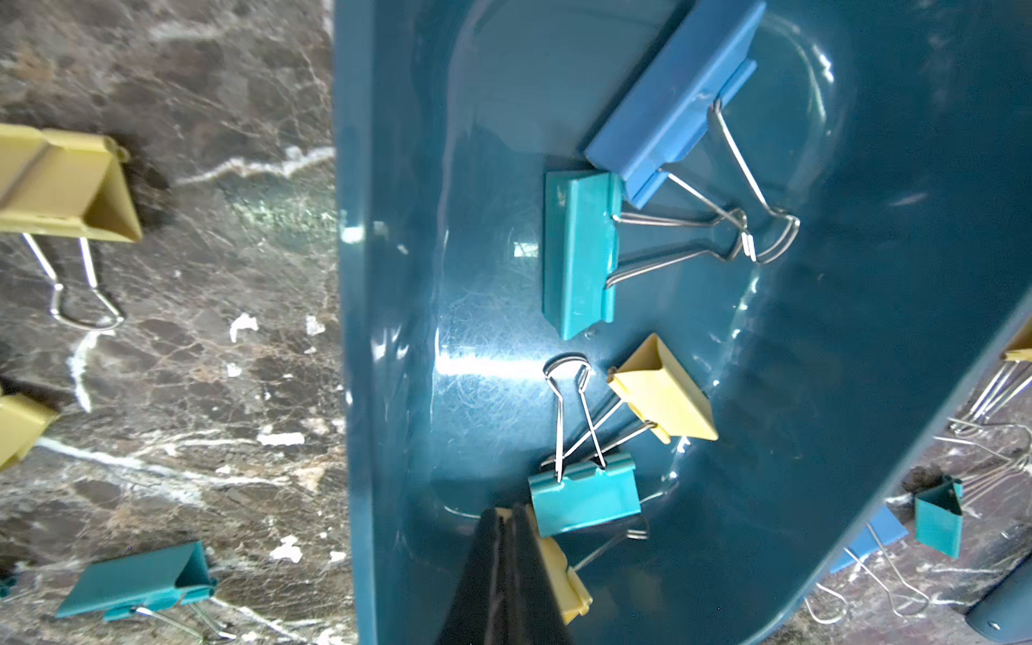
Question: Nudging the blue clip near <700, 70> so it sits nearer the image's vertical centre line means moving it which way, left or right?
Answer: Left.

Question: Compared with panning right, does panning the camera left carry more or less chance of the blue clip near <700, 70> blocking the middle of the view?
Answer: Less.

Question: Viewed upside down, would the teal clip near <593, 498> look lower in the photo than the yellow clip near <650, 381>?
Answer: No.

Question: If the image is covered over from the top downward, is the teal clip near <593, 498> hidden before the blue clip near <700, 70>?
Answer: No.

